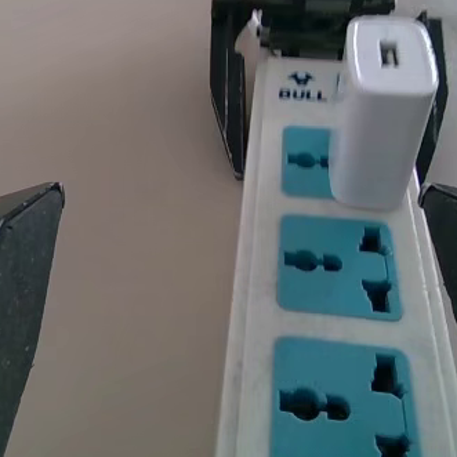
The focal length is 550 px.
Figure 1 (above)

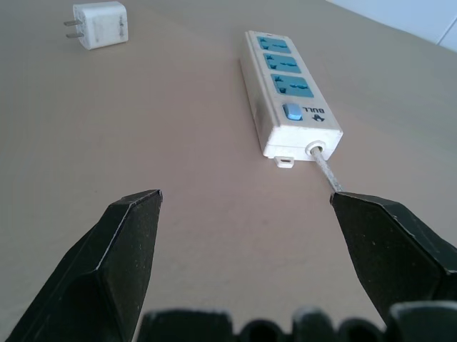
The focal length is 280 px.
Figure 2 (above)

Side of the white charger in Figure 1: right.
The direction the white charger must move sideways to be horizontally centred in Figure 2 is right.
